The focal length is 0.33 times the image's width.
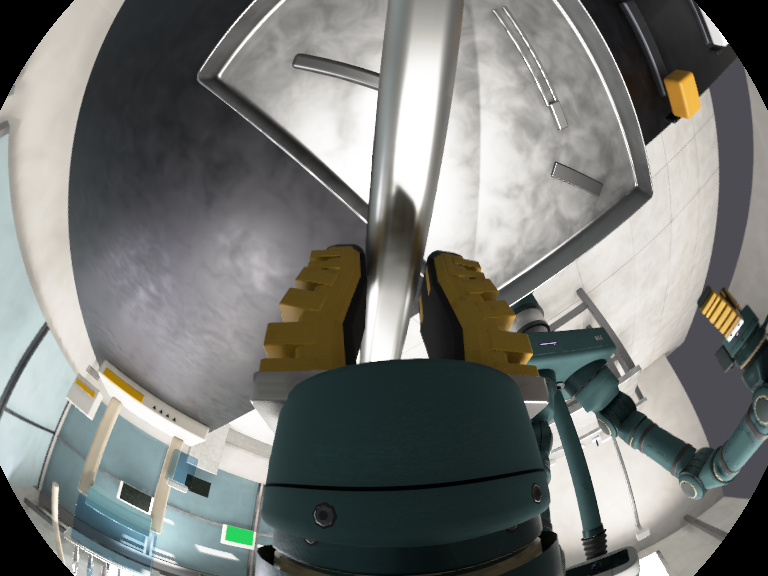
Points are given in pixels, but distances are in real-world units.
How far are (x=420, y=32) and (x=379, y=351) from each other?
0.548 feet

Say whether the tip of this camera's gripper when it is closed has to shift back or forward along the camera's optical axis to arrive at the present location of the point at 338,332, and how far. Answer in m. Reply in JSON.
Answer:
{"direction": "back", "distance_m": 0.044}

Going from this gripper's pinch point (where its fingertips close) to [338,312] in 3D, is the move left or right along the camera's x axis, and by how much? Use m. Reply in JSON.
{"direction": "left", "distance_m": 0.019}

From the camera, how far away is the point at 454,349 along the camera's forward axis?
7.4 cm

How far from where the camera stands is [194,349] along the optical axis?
679mm

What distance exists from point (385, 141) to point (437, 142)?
20 mm

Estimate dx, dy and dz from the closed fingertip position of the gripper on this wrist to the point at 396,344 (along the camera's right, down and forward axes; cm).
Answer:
(0.3, 3.5, 3.8)

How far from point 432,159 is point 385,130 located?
21 mm

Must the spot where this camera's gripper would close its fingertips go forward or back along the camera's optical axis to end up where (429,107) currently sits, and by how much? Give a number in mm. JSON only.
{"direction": "back", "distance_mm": 42}

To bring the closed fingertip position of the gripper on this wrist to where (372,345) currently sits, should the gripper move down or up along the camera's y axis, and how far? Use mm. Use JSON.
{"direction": "down", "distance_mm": 36}

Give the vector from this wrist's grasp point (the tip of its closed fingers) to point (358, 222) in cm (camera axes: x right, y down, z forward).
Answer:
(-4.9, -11.3, 31.0)

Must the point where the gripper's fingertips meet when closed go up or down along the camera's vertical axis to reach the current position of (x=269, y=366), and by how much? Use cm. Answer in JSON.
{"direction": "down", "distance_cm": 2.0}

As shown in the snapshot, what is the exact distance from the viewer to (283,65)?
0.251m

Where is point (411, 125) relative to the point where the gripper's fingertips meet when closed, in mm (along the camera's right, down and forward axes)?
(5, -60, -38)

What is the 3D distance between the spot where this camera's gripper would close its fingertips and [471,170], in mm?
335

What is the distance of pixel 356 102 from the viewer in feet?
0.976

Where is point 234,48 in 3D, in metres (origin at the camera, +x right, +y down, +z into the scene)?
(-0.225, -0.361, 0.213)

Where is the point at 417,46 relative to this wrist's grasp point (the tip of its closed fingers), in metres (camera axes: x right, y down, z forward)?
(0.007, -0.086, -0.057)

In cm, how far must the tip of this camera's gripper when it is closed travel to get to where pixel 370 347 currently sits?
5.6

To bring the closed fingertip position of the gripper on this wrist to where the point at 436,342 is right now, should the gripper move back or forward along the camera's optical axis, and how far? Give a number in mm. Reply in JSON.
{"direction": "back", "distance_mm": 22}
